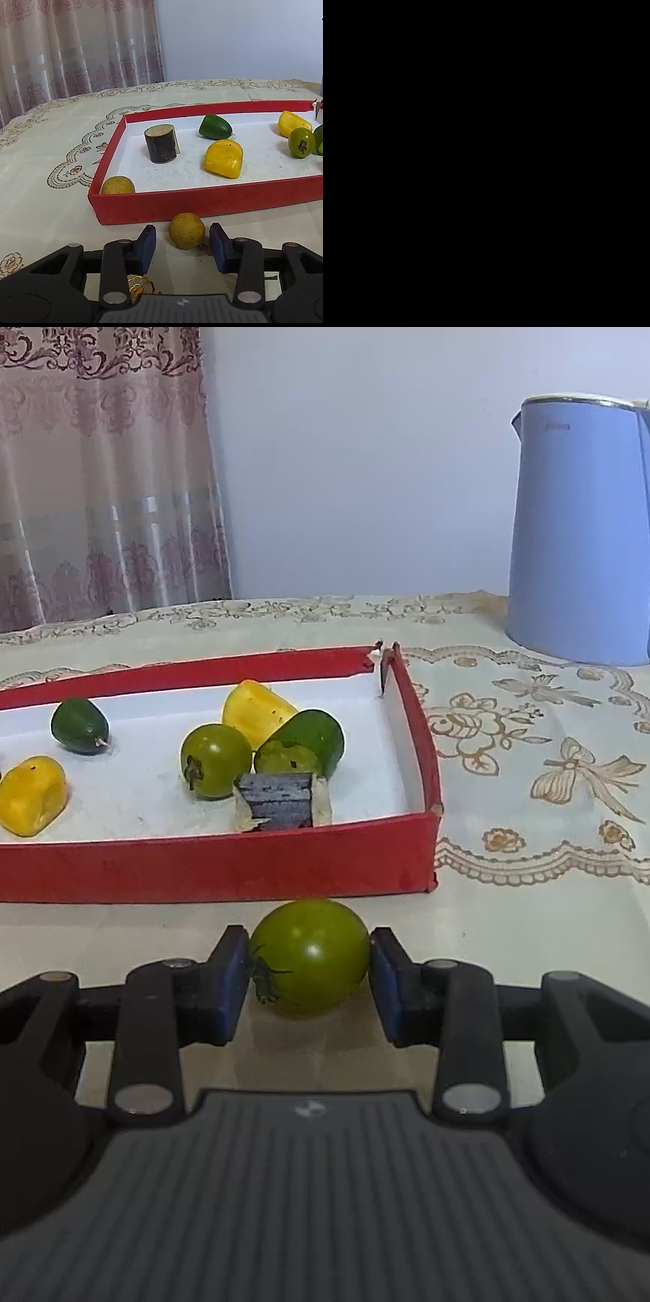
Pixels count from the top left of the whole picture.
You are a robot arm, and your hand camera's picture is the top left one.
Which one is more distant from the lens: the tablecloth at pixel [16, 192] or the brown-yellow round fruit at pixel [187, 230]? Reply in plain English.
Depth comparison of the tablecloth at pixel [16, 192] and the brown-yellow round fruit at pixel [187, 230]: the farther is the tablecloth.

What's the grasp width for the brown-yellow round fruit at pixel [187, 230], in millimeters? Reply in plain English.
A gripper closing on the brown-yellow round fruit at pixel [187, 230] needs an opening of about 25mm.

